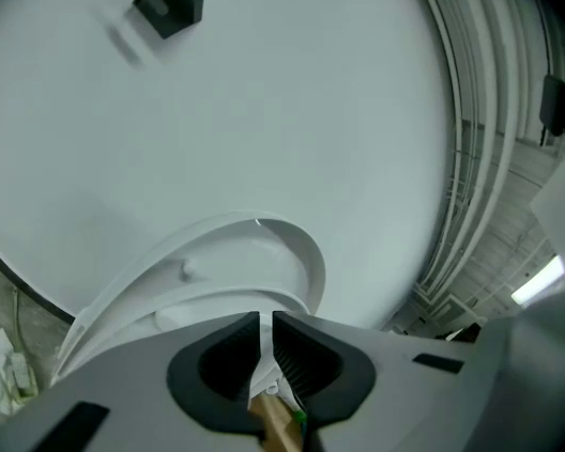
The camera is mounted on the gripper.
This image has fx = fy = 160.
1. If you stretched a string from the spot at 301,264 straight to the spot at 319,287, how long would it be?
about 7.0cm
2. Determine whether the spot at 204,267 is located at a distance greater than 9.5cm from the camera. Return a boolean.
true
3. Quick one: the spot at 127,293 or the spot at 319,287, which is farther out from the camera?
the spot at 319,287
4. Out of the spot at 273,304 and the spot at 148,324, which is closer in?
the spot at 148,324
